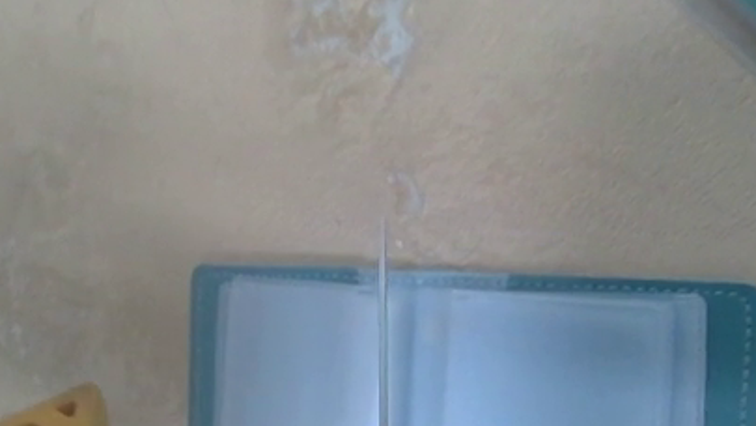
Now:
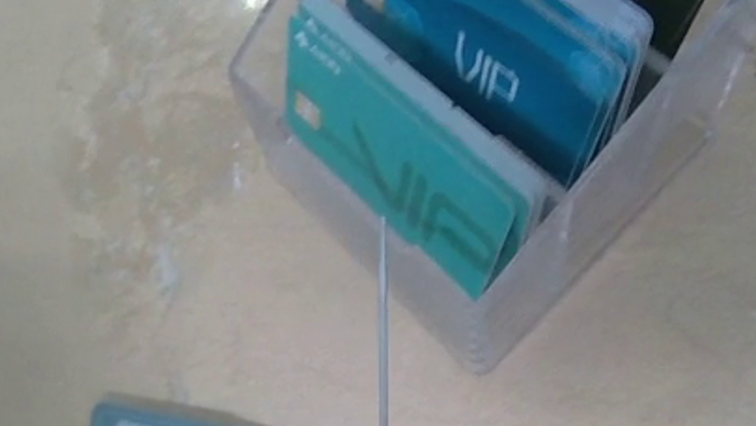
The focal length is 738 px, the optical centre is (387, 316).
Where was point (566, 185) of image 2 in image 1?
out of view
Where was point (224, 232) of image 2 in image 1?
out of view
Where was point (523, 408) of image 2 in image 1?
out of view
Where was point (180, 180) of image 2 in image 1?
out of view
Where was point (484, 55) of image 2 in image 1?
out of view
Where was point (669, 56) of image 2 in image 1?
out of view
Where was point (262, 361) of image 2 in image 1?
[532, 154]
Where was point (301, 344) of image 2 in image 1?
[592, 131]
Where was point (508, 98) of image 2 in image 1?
out of view
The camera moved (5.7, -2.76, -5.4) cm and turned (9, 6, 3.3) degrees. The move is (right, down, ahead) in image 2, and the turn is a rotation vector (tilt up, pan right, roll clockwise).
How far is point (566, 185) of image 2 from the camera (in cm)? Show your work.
Match in image 1: out of view, so can't triangulate
Estimated depth: about 17.7 cm
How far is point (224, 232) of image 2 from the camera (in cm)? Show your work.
Match in image 1: out of view, so can't triangulate
Estimated depth: about 25.8 cm
